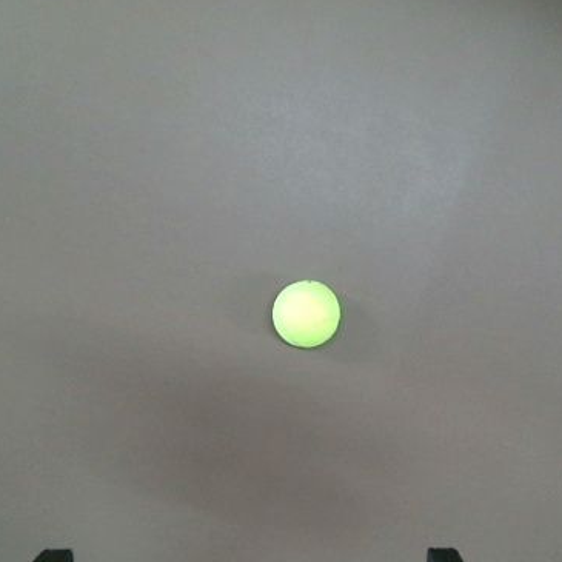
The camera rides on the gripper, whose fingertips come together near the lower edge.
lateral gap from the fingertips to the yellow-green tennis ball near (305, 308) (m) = right 0.023
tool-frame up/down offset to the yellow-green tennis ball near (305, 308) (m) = up 0.051
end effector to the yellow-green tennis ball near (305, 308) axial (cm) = 41.3
